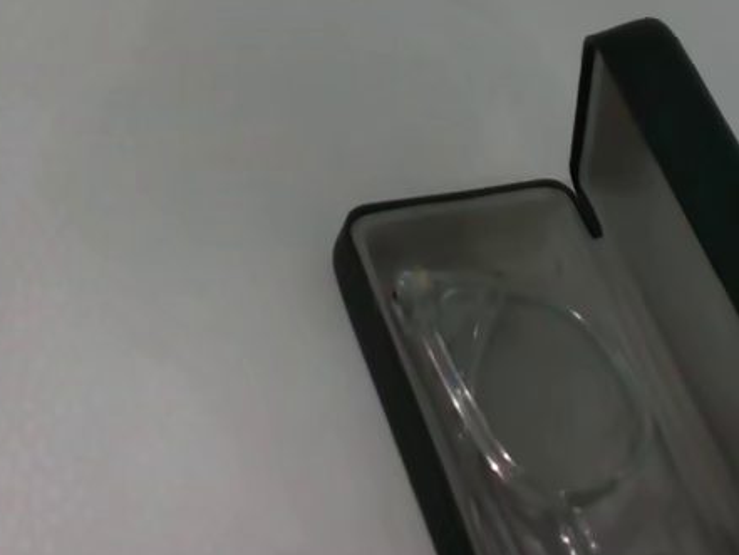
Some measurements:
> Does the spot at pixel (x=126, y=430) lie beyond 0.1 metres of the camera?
Yes
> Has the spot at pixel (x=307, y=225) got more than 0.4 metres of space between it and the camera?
No
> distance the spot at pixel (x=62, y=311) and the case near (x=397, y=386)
0.066 metres
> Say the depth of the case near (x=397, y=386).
0.204 metres
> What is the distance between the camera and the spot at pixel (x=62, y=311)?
0.200 metres
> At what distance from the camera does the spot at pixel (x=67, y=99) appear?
0.222 metres
